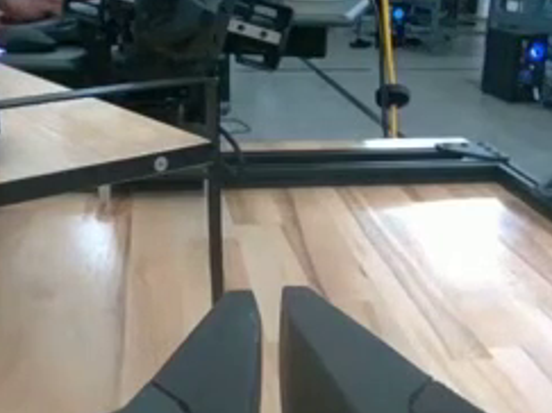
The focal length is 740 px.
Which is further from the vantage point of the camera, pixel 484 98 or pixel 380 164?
pixel 484 98

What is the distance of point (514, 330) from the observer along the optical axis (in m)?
0.513

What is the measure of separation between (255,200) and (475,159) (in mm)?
264

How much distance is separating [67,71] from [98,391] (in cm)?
80.3

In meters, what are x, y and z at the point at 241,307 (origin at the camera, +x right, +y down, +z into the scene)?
(-0.005, 0.013, 0.095)

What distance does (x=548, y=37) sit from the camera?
187.14 inches

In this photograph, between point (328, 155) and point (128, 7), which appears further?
point (328, 155)

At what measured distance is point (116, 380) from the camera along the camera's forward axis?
43.1 cm

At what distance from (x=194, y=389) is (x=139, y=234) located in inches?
22.85

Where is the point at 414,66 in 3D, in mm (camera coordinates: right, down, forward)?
(1025, -1053, 5647)

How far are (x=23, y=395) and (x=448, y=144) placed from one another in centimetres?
61.6

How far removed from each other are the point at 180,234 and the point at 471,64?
539.8cm

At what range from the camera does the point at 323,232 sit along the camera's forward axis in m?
0.663

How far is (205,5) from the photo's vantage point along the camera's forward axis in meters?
0.512

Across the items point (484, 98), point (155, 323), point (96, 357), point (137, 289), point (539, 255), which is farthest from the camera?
point (484, 98)

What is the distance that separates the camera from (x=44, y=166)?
333 mm

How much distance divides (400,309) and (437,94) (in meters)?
4.927

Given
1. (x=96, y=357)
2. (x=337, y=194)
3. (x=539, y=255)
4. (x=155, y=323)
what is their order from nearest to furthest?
(x=96, y=357) → (x=155, y=323) → (x=539, y=255) → (x=337, y=194)

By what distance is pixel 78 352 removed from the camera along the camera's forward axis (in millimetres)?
456

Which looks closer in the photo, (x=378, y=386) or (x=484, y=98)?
(x=378, y=386)

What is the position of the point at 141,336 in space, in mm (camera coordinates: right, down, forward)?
(-89, 86, 478)

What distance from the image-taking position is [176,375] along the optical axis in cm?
7.4

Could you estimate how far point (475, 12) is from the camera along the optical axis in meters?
5.421
